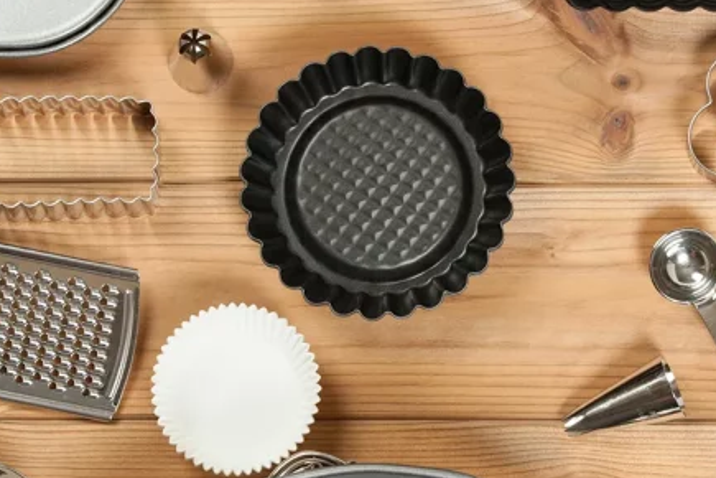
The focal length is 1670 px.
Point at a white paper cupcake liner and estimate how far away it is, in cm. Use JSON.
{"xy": [236, 389], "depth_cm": 65.3}
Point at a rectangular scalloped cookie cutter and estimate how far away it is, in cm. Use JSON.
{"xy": [30, 112], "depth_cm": 67.7}
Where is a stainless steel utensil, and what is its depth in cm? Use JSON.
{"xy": [697, 289], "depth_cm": 66.5}
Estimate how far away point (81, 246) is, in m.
0.675
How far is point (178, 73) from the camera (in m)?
0.666
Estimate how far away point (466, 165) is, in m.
0.674
